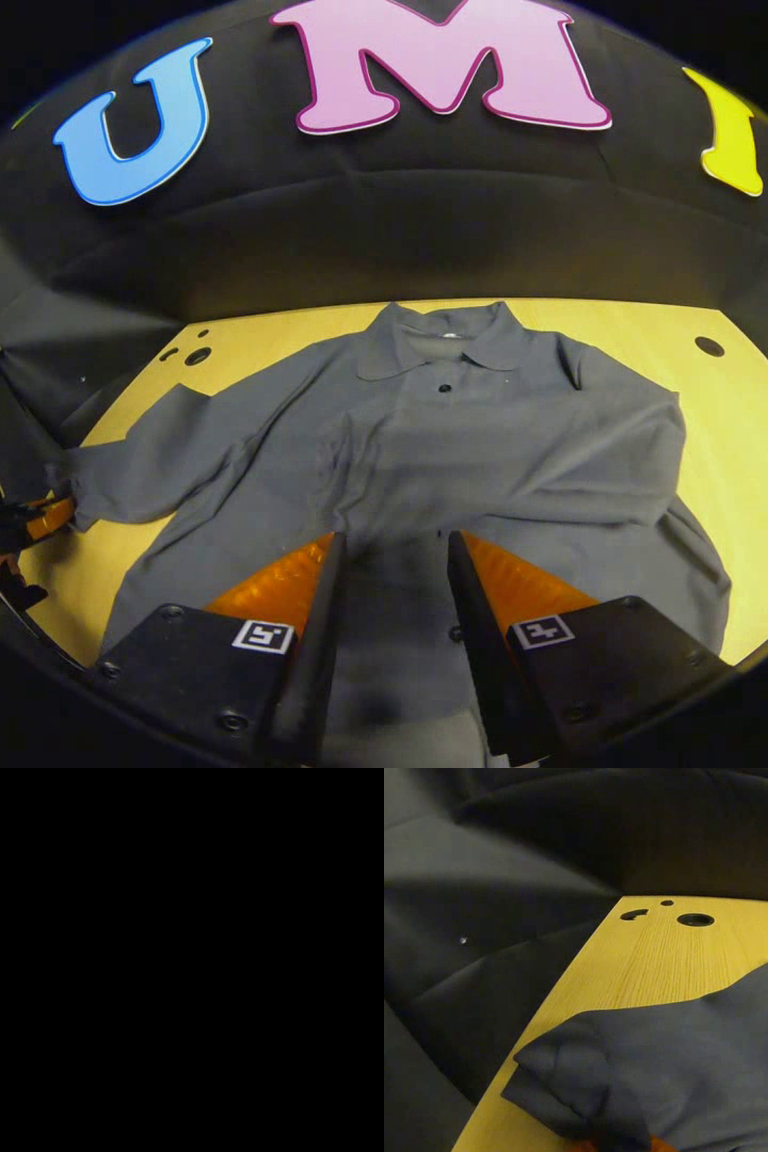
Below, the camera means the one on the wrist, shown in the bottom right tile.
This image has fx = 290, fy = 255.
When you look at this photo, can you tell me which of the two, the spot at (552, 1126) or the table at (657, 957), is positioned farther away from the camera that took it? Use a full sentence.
For the spot at (552, 1126) versus the table at (657, 957), the deeper object is the table at (657, 957).
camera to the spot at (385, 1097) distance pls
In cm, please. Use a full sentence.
In camera coordinates, the spot at (385, 1097) has a depth of 36.9cm.
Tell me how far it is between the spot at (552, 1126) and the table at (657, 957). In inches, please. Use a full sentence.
The vector from the spot at (552, 1126) to the table at (657, 957) has a length of 8.9in.
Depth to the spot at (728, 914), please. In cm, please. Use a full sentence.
The range from the camera to the spot at (728, 914) is 39.0cm.
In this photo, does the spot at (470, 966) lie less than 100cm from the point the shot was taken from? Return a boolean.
true
